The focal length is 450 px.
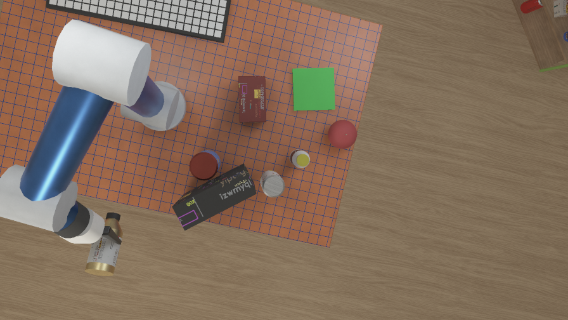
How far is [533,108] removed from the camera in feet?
6.94

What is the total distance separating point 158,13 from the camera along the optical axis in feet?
3.64

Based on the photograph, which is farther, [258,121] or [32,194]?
[258,121]

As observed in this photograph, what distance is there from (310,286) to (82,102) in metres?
1.64

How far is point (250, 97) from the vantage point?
1.09 metres

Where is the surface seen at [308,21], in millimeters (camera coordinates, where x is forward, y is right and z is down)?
(1161, 63, -357)

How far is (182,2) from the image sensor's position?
3.652 feet

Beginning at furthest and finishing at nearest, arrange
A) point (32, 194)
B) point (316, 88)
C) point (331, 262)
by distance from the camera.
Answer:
point (331, 262), point (316, 88), point (32, 194)

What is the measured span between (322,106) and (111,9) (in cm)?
57.5

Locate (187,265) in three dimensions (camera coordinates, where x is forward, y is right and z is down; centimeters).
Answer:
(201.5, -43.0, 46.9)

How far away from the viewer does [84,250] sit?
1970 mm

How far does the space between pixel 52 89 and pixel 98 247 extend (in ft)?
1.41

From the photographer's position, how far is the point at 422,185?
2.09 meters

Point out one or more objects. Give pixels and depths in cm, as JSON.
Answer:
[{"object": "can", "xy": [205, 165], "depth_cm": 104.0}, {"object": "bottle", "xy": [105, 250], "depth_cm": 96.6}]

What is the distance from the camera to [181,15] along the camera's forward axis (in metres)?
1.11

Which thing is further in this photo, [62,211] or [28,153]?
[28,153]

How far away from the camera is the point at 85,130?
66.4 cm

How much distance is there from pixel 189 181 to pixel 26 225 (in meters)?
1.19
